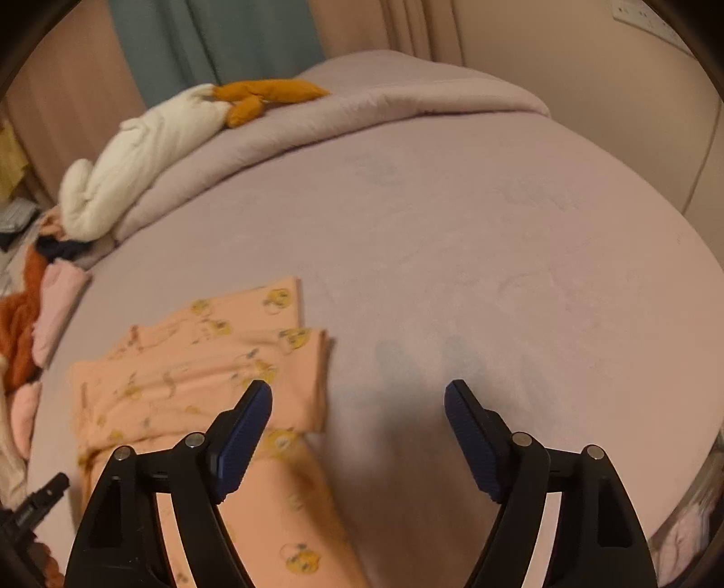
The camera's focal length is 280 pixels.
**Question:** At what distance from the camera does the rolled lilac duvet near (x=362, y=113) appear, in centimetres? A rough figure will do. Just the number.
**Answer:** 43

**Question:** How far does the spot at pixel (x=234, y=364) lie from the point of view of this shot, in centimetres? A rough figure will do. Just the number.
**Answer:** 21

**Question:** how far is the rolled lilac duvet near (x=362, y=113) from the spot at pixel (x=234, y=364) in real life
I need it in centimetres. A rough figure will do. Just the number.
**Answer:** 49

**Question:** Which of the two, the spot at pixel (x=363, y=132) or the spot at pixel (x=383, y=206), is further from the camera?
**Answer:** spot at pixel (x=363, y=132)

**Question:** Is the spot at pixel (x=130, y=247) farther from the camera than the spot at pixel (x=424, y=287), or is it the other way around?
**Answer:** spot at pixel (x=130, y=247)

**Question:** quick q: the spot at pixel (x=373, y=424) under 8 cm from the cam?
**Answer:** No.

**Question:** What's the camera depth reading for the spot at pixel (x=362, y=329), in centimetres? A rough figure will do. Just the number.
**Answer:** 22

**Question:** Work out how far the spot at pixel (x=383, y=206) is from the spot at pixel (x=373, y=424). I need it in centimetres. A rough figure will do. Just the number.
**Answer:** 23

